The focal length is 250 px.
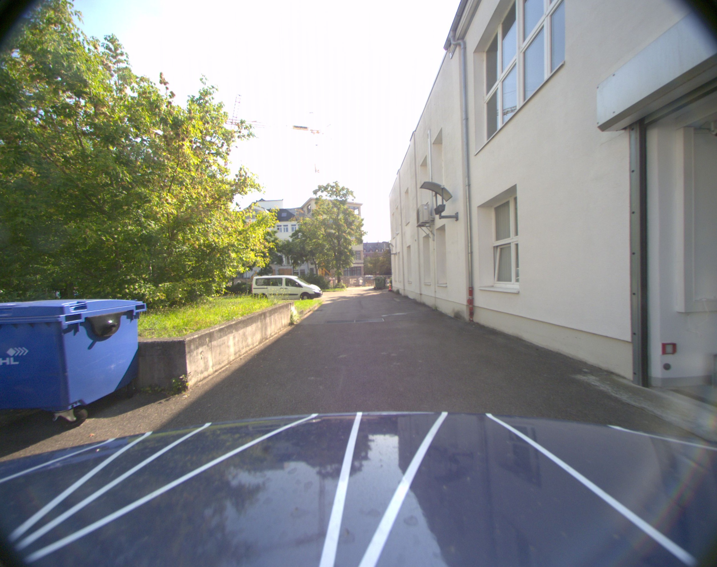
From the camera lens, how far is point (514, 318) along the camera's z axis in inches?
217

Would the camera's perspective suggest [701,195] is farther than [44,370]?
Yes

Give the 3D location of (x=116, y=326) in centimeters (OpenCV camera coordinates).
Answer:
(-294, 48, 304)

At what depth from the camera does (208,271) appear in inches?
314

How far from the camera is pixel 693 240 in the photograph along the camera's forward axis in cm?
284

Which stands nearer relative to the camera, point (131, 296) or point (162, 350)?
point (162, 350)

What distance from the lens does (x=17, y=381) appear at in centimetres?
240

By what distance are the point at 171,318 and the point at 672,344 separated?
342 inches

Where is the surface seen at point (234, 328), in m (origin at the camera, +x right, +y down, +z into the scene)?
(-2.51, 0.84, 5.05)

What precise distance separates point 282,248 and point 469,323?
2927cm

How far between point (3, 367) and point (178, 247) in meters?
5.58

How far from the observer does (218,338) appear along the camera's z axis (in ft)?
14.2

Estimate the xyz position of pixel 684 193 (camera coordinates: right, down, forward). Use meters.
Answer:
(3.69, -1.06, 2.86)

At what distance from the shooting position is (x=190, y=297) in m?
8.10

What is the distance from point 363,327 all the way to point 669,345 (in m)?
6.53

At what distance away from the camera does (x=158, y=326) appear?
5219 mm

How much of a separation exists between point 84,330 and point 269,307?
5412 millimetres

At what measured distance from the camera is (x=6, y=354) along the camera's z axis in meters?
2.35

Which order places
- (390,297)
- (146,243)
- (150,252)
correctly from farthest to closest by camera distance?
(390,297)
(150,252)
(146,243)

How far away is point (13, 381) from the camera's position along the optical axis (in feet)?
7.85

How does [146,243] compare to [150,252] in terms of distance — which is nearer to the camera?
[146,243]

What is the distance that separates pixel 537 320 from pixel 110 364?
21.5 ft

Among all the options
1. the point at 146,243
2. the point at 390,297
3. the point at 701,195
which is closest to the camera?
the point at 701,195
